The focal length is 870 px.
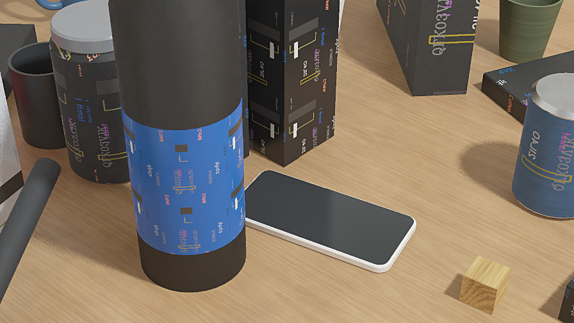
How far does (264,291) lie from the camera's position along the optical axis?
694mm

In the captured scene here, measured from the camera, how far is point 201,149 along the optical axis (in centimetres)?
61.6

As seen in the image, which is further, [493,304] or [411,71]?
[411,71]

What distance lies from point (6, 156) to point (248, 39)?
0.761 ft

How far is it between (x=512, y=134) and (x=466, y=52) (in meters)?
0.100

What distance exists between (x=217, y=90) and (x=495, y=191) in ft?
1.062

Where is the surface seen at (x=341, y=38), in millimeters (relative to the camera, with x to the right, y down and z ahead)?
(65, -146, 1040)

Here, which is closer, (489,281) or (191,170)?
(191,170)

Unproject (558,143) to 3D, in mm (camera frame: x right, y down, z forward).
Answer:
(225, -15, 722)

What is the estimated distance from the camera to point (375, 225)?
748 millimetres

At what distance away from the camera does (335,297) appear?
69.0 cm

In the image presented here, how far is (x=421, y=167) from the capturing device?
32.70 inches

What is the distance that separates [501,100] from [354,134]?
0.166 meters

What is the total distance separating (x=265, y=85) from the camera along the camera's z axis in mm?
794

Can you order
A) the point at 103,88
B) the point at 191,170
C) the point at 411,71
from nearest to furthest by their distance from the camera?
the point at 191,170 → the point at 103,88 → the point at 411,71

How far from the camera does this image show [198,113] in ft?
1.962

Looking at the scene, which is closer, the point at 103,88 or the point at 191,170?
the point at 191,170

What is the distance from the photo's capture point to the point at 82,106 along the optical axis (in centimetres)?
75.2

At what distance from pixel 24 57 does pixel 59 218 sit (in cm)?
18.2

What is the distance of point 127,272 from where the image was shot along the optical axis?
71.2 cm

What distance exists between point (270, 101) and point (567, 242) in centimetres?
28.8

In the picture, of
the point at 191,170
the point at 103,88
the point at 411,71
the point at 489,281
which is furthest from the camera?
the point at 411,71

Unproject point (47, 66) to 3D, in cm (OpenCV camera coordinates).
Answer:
(-23.8, -9.5, 87.0)
